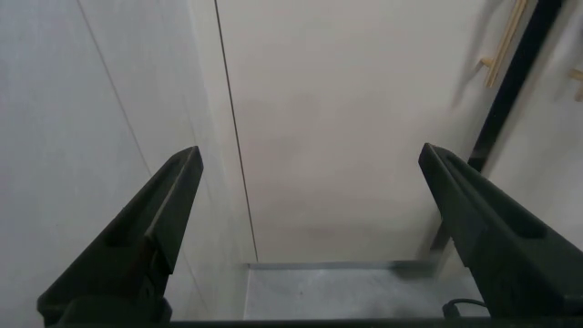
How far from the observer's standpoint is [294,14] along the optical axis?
36.2cm

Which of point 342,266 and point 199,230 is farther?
point 342,266

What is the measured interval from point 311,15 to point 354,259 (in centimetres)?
53.4

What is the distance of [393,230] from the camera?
0.625 metres

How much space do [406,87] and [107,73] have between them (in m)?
0.371

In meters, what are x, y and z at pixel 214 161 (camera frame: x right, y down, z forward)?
(-0.120, -0.008, 0.465)

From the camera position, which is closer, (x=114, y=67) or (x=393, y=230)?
(x=114, y=67)

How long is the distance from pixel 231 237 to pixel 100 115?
1.461 ft

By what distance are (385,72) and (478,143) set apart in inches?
8.60

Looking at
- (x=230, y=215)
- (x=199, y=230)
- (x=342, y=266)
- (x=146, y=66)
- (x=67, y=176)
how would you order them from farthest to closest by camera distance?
(x=342, y=266), (x=230, y=215), (x=199, y=230), (x=146, y=66), (x=67, y=176)

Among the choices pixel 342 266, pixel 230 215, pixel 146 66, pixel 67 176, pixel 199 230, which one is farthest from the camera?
pixel 342 266

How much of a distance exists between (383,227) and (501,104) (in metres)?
0.306

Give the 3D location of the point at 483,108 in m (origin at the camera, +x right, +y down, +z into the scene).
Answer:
(0.290, -0.088, 0.445)

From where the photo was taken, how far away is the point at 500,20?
36.8cm

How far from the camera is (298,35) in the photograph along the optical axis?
0.379 metres

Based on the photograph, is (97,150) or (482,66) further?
(482,66)

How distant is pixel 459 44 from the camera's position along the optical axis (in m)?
0.383

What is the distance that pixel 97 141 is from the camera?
17.0 centimetres

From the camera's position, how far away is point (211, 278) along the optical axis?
0.427m

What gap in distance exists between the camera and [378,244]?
0.659 metres

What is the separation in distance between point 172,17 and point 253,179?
299 millimetres

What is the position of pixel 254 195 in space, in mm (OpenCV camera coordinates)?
(-69, 53, 562)

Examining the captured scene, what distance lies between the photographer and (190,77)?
1.173 ft
